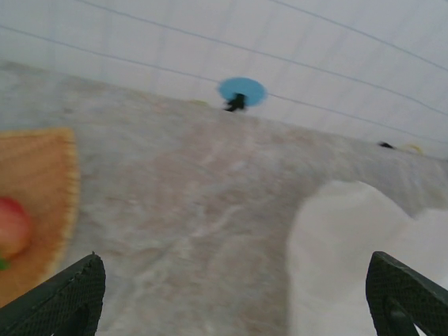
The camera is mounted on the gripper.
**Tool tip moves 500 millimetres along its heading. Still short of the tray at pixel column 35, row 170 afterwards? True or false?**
false

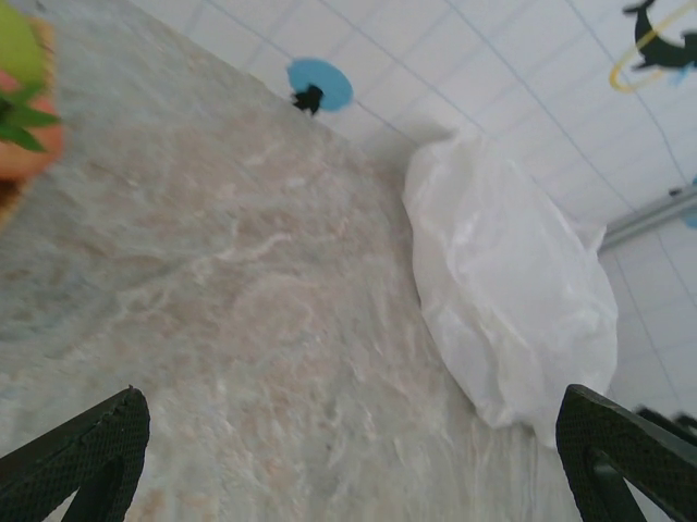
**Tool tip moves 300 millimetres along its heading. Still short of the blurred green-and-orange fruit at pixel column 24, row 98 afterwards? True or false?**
false

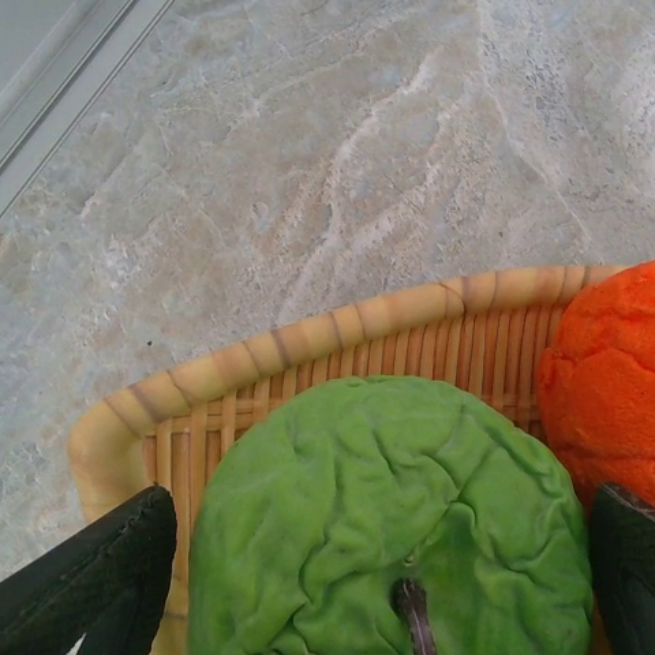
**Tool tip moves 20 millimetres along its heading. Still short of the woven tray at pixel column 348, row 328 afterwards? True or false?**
true

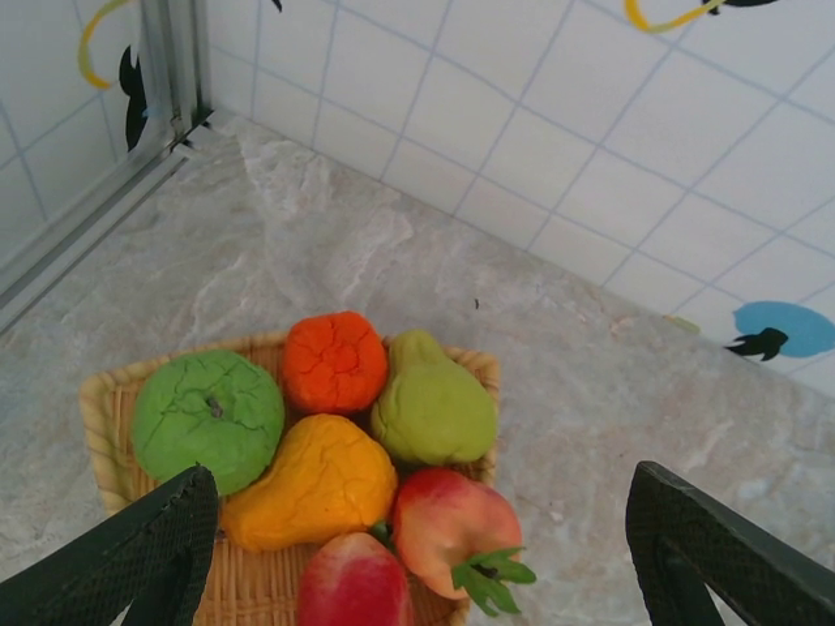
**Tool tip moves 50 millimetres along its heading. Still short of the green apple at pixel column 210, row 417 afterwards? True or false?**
true

